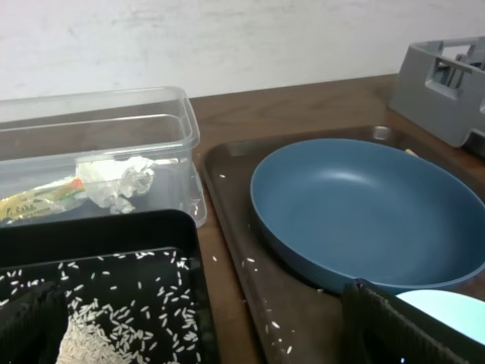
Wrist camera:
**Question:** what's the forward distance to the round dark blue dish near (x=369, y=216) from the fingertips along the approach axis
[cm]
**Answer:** roughly 21.7 cm

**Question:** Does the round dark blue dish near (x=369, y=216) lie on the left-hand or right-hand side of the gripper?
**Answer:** right

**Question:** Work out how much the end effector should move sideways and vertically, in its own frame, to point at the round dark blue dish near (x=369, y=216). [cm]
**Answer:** 17.2 cm right, 10.8 cm down

